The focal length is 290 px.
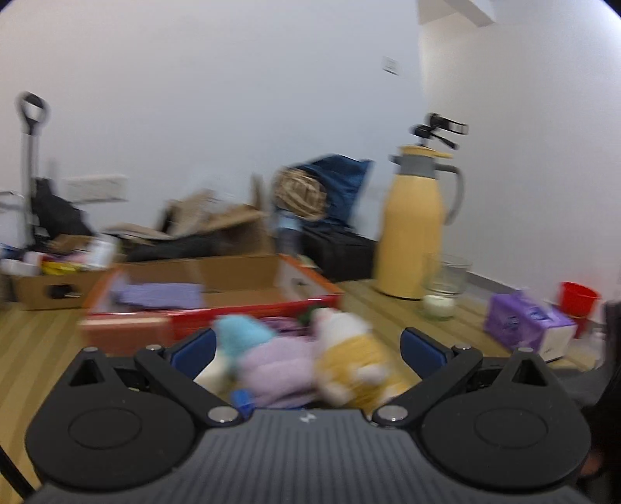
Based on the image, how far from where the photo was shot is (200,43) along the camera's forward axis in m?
0.83

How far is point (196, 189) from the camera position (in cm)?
98.2

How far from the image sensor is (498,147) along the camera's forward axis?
1760 millimetres

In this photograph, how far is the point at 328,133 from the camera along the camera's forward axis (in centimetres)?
114.7

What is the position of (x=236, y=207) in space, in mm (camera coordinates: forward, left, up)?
(964, 250, 175)

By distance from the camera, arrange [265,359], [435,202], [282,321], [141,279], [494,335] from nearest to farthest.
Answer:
1. [265,359]
2. [282,321]
3. [494,335]
4. [141,279]
5. [435,202]

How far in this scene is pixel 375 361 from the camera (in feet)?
0.69

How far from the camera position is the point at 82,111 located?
710mm

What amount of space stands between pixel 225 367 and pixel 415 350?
21.4cm

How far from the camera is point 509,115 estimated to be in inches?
64.02

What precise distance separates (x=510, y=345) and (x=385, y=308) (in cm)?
23.6

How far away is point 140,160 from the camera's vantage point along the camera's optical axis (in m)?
0.87

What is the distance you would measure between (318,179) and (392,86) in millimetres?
727

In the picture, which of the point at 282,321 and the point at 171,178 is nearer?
the point at 282,321

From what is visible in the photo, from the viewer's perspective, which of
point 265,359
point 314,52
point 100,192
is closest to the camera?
point 265,359

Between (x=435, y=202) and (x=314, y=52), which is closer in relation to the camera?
(x=435, y=202)

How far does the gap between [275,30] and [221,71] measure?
0.31 meters

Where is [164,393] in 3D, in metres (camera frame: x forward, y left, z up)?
(0.069, 0.042, -0.039)

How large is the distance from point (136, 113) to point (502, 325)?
1.20m

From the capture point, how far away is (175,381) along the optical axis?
0.07 meters

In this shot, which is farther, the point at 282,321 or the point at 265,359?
the point at 282,321

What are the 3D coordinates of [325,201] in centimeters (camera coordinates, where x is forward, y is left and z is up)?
(101.2, -5.6, 20.6)

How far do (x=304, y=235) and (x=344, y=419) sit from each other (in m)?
0.70
